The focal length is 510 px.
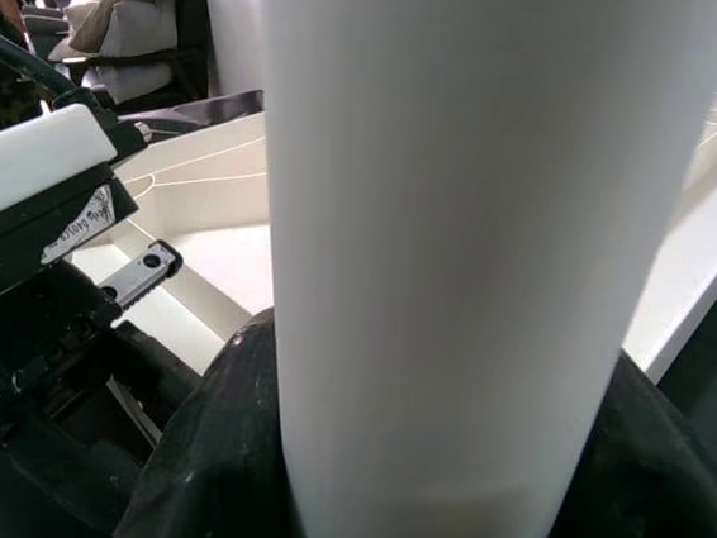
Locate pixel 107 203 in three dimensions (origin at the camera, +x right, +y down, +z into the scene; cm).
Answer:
(-5.5, -1.4, 11.1)

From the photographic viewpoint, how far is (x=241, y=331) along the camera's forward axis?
3.01 inches

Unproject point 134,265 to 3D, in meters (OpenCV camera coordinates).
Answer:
(-0.077, -0.001, 0.173)

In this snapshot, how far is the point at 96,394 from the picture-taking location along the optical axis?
0.542ft

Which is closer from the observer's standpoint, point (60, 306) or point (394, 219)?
point (394, 219)

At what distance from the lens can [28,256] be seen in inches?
3.97

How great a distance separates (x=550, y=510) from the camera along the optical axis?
2.31 inches

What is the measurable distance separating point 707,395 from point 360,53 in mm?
206

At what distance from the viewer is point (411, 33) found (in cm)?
4.2

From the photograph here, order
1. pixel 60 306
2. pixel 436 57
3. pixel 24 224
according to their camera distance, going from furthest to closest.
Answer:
pixel 60 306
pixel 24 224
pixel 436 57

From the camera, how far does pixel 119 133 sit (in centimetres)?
11.2

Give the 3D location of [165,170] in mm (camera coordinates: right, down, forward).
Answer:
(-123, -63, 322)

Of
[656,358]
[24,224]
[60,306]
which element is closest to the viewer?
[24,224]

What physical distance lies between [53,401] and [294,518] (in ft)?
0.384

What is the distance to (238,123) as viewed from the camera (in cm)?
37.8

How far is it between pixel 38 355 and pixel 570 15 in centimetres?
14.0

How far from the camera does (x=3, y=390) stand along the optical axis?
0.404 feet

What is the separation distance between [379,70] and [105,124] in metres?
0.088

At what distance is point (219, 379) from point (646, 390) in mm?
54

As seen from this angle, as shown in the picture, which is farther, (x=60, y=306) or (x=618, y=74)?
(x=60, y=306)

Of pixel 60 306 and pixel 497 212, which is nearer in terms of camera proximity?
pixel 497 212

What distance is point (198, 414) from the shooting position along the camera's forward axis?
6.0cm

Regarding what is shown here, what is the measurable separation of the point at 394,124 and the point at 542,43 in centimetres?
1.4
